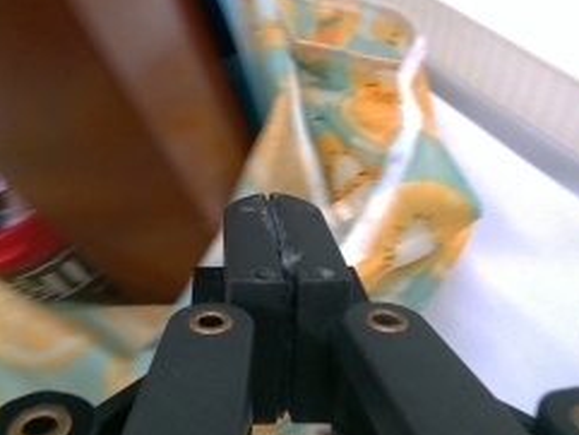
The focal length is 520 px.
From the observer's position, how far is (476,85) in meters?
0.241

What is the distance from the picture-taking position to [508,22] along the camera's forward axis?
27.2 cm

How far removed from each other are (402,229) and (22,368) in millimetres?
112

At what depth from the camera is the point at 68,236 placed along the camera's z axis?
0.472ft

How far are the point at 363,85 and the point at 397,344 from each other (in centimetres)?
15.5

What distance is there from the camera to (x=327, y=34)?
0.220 meters

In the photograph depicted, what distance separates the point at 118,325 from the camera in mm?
161

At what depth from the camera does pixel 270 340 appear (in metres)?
0.079

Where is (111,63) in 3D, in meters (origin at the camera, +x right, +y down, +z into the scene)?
(-0.033, -0.028, 0.093)

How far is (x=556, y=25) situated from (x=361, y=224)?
7.44 inches

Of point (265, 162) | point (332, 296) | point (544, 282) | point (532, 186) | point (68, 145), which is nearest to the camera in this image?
point (332, 296)

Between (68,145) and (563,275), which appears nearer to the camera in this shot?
(68,145)

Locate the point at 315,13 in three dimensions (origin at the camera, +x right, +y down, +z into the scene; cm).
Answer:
(1.1, -8.8, 22.7)

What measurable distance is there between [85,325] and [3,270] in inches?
1.18

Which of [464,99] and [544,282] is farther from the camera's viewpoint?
[464,99]

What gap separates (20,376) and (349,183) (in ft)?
0.396

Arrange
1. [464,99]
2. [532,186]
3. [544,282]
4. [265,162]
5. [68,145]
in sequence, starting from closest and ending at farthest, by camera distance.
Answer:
[68,145], [265,162], [544,282], [532,186], [464,99]

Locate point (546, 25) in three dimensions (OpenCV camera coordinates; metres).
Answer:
(0.123, -0.093, 0.265)

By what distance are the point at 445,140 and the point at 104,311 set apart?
159 mm

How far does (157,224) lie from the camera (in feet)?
0.439

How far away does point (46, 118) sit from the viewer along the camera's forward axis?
105 millimetres

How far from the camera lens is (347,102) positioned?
0.205 m
